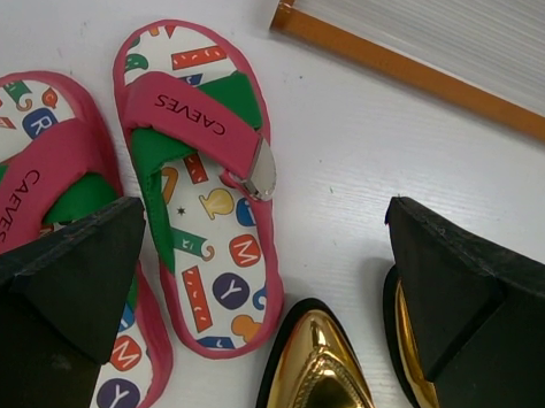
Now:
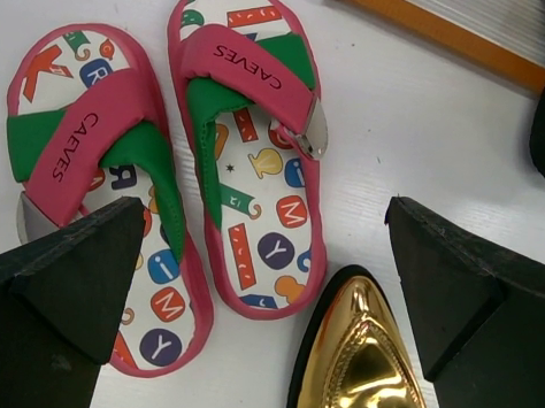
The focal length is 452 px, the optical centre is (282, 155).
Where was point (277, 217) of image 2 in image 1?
[231, 257]
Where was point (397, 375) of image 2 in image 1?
[357, 406]
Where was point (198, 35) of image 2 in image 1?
[141, 82]
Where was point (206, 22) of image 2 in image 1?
[150, 66]
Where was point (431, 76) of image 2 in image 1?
[379, 104]
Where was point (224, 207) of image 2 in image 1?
[177, 251]
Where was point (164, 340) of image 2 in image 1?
[122, 390]
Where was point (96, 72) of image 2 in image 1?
[39, 122]
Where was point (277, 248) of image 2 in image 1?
[232, 288]
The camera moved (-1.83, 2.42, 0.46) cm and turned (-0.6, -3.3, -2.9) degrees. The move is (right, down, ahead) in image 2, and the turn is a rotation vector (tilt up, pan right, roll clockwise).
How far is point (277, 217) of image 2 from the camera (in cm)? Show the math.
Match in image 1: (231, 257)
Lens distortion: small
Without the rotation = (231, 257) rotated by (0.6, 3.3, 2.9) degrees = (252, 249)
Disparity in y = 249 − 217 = 32 px
Pixels from centre = 249 − 155 = 94 px
Depth = (focal length × move down − pixels from centre × move ahead) ÷ disparity = (452 × 2.42 − 94 × 0.46) ÷ 32 = (1093.84 − 43.24) ÷ 32 = 1050.6 ÷ 32 = 32.8 cm
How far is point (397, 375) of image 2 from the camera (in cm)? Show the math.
Match in image 1: (357, 406)
Lens distortion: small
Without the rotation = (357, 406) rotated by (0.6, 3.3, 2.9) degrees = (371, 407)
Disparity in y = 407 − 375 = 32 px
Pixels from centre = 407 − 155 = 252 px
Depth = (focal length × move down − pixels from centre × move ahead) ÷ disparity = (452 × 2.42 − 252 × 0.46) ÷ 32 = (1093.84 − 115.92) ÷ 32 = 977.92 ÷ 32 = 30.6 cm
